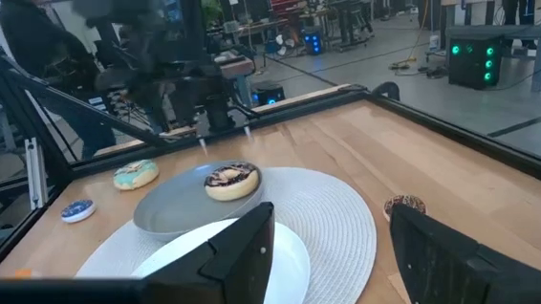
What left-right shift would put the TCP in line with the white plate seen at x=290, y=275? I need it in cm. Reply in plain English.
Approximately 2.6 centimetres to the left.
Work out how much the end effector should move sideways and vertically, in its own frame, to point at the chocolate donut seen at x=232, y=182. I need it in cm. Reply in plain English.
You'd move 11.7 centimetres to the left and 12.1 centimetres down.
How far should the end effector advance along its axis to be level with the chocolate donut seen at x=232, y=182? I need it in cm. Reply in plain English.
About 32.2 centimetres.
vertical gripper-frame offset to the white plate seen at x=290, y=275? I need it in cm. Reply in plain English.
Shift 14.9 centimetres down to line up.
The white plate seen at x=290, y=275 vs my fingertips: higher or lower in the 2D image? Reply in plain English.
The white plate seen at x=290, y=275 is lower in the 2D image.
